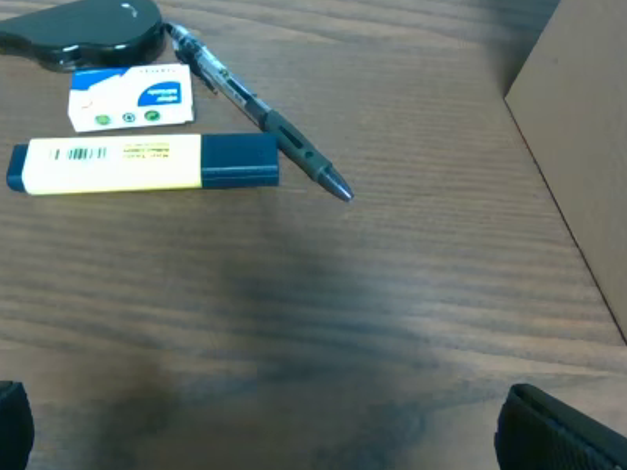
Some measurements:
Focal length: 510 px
Toward the highlighter at column 140, row 162, the dark pen at column 192, row 52 must move in the image in this vertical direction: down.
In the camera's frame, moving the dark pen at column 192, row 52 to where the blue-and-white eraser at column 123, row 97 is takes 28 mm left, 31 mm down and 28 mm back.
direction to move the black tape dispenser at column 97, row 32 to reach the dark pen at column 192, row 52, left or right: right
With respect to the highlighter at column 140, row 162, the fingertips show up on the right side of the frame.
